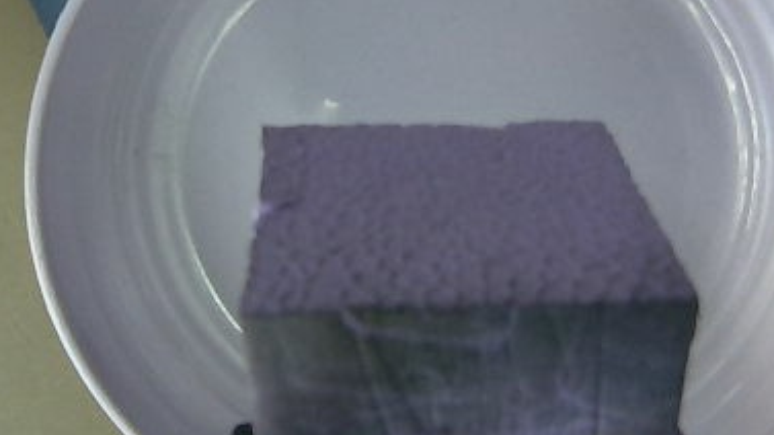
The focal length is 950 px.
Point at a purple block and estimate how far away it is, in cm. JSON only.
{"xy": [465, 343], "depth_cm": 11.9}
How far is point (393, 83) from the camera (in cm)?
23.5
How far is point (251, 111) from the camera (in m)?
0.237
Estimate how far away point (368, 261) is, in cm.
12.3
